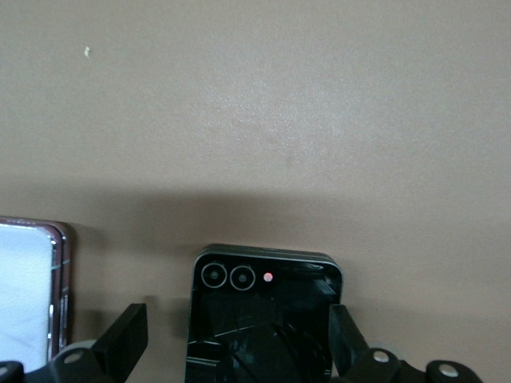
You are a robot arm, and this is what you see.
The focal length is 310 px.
pre-approach gripper alignment for the pale lilac-white phone at column 28, row 292:
9.3 cm left; 2.1 cm up
the pale lilac-white phone at column 28, row 292 z-depth:
13.7 cm
